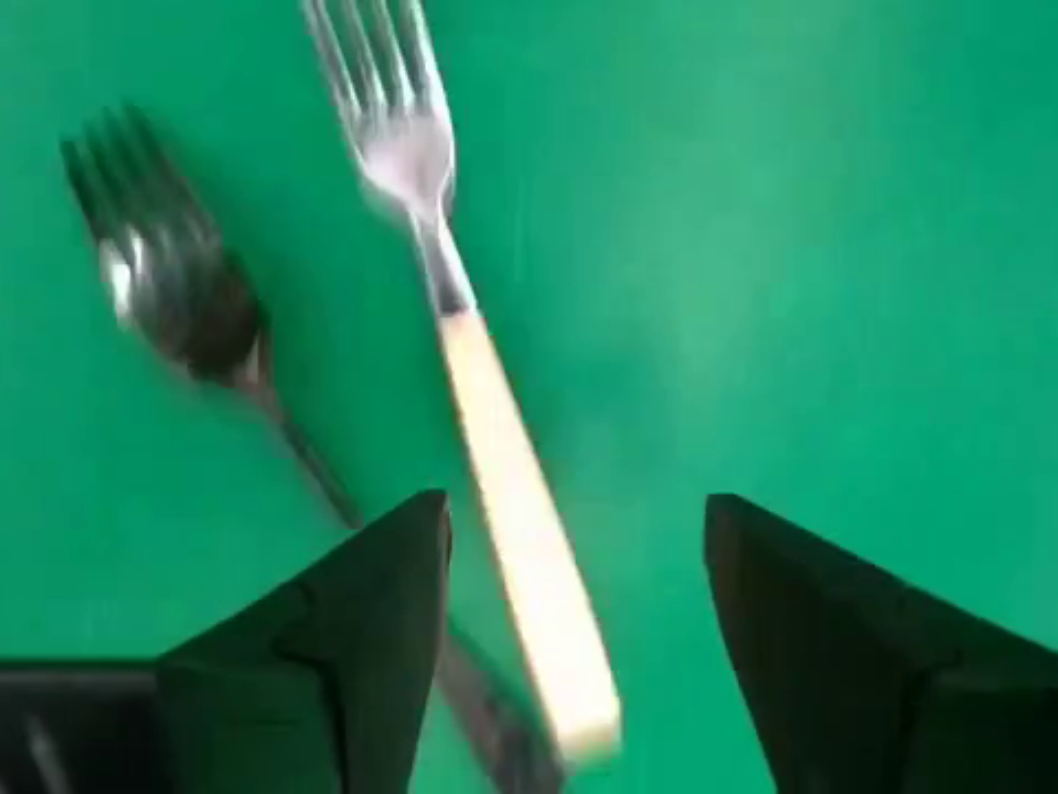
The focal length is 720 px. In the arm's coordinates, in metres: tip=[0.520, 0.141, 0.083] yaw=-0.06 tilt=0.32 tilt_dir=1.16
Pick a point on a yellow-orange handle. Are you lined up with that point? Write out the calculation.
Yellow-orange handle: at (516, 541)
Where the gripper would land: (523, 460)
Gap right in the image ~ -0.002 m
Gap up in the image ~ -0.020 m
Image right, in the arm's axes = (cos(yaw), sin(yaw)) = (cos(-0.06), sin(-0.06)) = (0.998, -0.060)
Image up, in the arm's axes = (-sin(yaw), cos(yaw)) = (0.060, 0.998)
Move = gap right * image right + gap up * image up = -0.002 * (0.998, -0.060) + (-0.020) * (0.060, 0.998) = (-0.003, -0.020) m
New position = tip + move = (0.520, 0.141) + (-0.003, -0.020) = (0.517, 0.121) m
Length of the move = sqrt((-0.003)**2 + (-0.020)**2) = 0.02022 m
Lined up (within 0.02 m)? 0.02022 >= 0.02, so no
